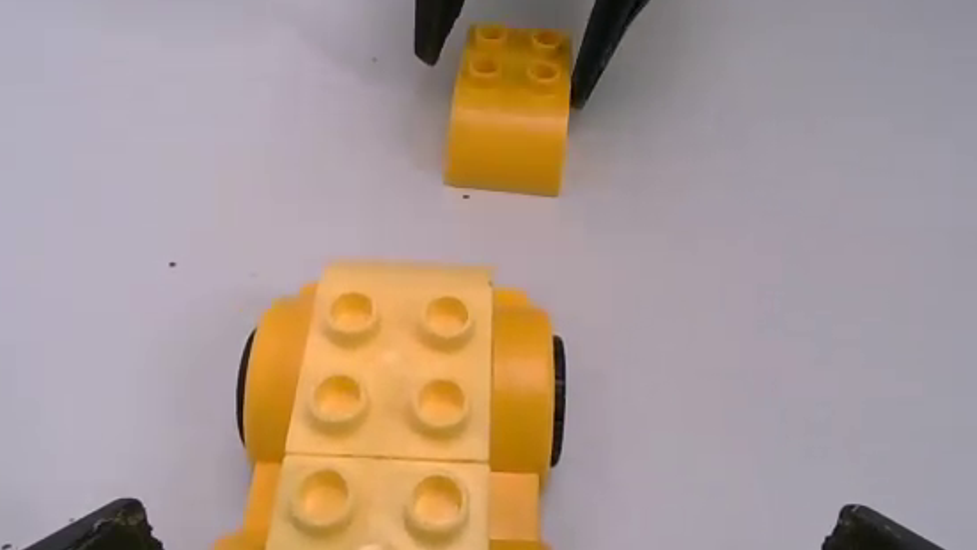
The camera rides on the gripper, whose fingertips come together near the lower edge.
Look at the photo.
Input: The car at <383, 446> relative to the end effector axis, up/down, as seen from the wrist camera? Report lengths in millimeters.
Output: up 4 mm
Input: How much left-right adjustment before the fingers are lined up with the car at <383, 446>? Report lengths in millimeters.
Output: left 16 mm
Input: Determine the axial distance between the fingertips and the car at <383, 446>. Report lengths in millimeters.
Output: 16 mm
